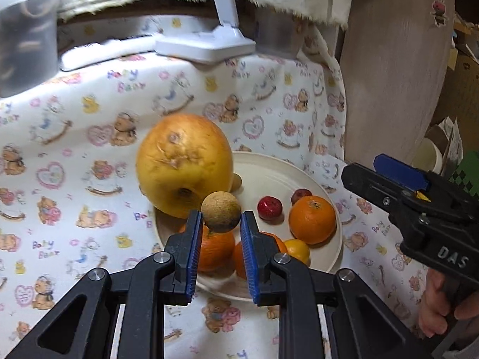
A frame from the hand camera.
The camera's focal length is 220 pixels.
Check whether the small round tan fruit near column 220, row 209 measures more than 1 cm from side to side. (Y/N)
Y
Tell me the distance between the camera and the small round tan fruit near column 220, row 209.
Roughly 12 cm from the viewpoint.
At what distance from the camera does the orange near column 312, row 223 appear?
I'd estimate 18 cm.
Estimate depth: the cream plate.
I'd estimate 28 cm.
